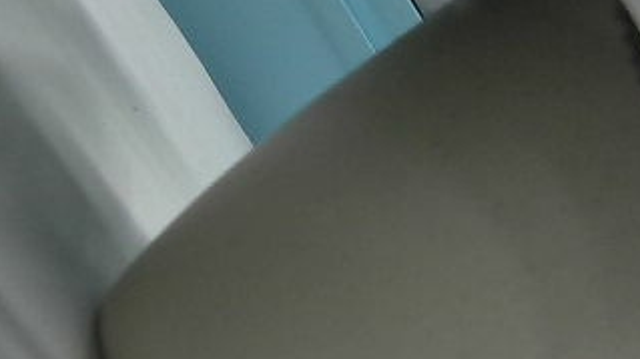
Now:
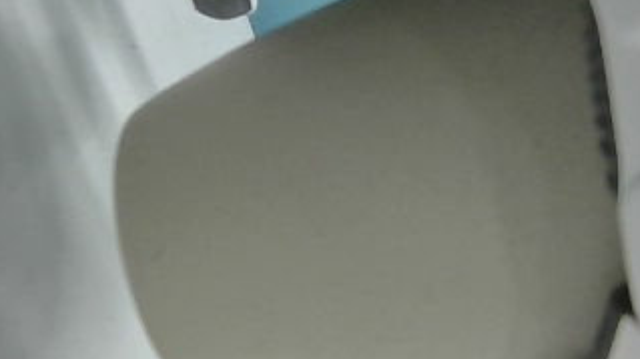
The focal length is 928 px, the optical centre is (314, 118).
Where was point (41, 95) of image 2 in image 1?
[81, 176]
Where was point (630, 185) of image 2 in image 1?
moved
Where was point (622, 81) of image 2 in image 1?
moved
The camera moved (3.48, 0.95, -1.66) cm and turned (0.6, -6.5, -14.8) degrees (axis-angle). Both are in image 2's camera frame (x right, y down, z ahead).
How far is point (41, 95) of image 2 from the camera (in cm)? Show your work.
Match in image 1: (81, 176)
Lens distortion: small
With the camera's turn undone = (81, 176) rotated by (-0.6, 6.5, 14.8) degrees = (181, 137)
Disparity in x = 181 - 41 = 140 px
Pixels from centre = 181 - 314 = -133 px
Depth = (focal length * move right - pixels from centre * move ahead) / disparity = (928 * 3.48 - (-133) * (-1.66)) / 140 = (3229.44 - 220.78) / 140 = 3008.66 / 140 = 21.5 cm
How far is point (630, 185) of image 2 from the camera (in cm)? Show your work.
Match in image 1: it moved, so can't triangulate
Estimated depth: about 8.5 cm
